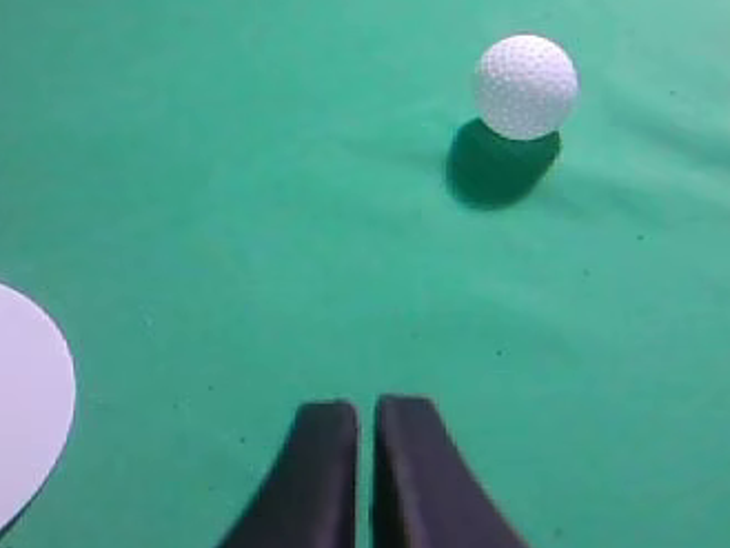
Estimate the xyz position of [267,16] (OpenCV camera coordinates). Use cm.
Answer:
(-4.5, -11.8, 49.2)

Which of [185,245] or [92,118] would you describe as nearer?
[185,245]

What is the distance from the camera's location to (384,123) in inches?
17.47

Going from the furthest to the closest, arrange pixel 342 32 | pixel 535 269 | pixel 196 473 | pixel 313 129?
1. pixel 342 32
2. pixel 313 129
3. pixel 535 269
4. pixel 196 473

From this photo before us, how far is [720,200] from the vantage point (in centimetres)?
40.0

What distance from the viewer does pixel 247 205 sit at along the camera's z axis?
427 millimetres

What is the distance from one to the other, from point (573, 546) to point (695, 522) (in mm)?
37

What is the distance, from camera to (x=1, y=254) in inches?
16.82

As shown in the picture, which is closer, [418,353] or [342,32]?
[418,353]

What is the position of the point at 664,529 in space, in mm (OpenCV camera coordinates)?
(89, 75, 333)

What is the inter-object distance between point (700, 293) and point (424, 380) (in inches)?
3.90

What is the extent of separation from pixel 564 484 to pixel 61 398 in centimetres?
17.2

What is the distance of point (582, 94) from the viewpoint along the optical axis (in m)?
0.439

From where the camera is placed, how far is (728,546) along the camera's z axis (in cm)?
32.8

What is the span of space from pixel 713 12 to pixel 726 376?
0.579 ft

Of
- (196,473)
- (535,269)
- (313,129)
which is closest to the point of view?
(196,473)

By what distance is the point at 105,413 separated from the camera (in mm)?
379

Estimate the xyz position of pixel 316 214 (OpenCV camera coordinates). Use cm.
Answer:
(-1.9, -2.3, 42.0)

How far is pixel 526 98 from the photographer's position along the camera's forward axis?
0.401 m

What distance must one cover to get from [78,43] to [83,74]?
0.074 feet

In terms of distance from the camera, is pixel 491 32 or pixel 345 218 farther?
pixel 491 32

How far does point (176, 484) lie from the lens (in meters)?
0.361
